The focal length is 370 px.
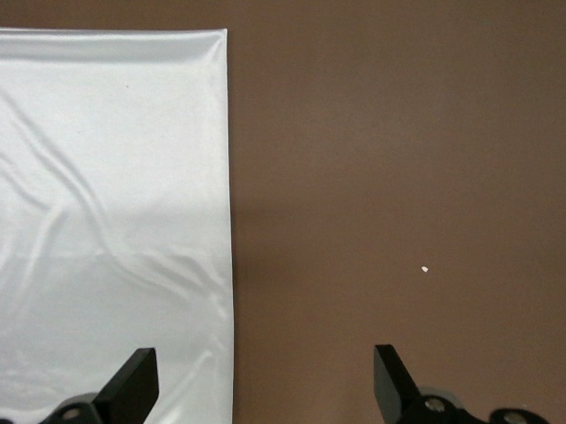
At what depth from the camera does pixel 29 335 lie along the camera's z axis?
59.8cm

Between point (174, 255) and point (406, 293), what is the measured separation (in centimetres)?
36.8

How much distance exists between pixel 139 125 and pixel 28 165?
7.20 inches

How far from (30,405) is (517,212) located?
2.772ft

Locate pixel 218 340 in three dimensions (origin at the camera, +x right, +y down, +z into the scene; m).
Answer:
(-0.103, 0.207, 0.590)

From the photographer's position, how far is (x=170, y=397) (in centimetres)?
60.4

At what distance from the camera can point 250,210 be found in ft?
1.847

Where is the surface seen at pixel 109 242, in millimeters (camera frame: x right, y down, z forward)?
(-269, 48, 576)

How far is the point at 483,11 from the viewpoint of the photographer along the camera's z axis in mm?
514

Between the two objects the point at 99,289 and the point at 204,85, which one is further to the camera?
the point at 99,289

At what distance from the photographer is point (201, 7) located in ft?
1.729

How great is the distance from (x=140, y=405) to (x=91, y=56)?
553 millimetres

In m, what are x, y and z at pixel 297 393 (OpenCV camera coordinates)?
(0.024, 0.299, 0.599)

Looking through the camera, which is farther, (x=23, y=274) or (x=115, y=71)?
(x=23, y=274)

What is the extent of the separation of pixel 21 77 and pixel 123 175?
0.661ft

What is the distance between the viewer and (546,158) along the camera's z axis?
537mm

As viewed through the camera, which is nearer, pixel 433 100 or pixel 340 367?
pixel 433 100

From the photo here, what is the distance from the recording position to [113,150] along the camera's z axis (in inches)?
21.99

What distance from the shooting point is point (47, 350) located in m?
0.601

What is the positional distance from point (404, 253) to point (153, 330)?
0.417 metres

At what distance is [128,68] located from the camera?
21.35 inches
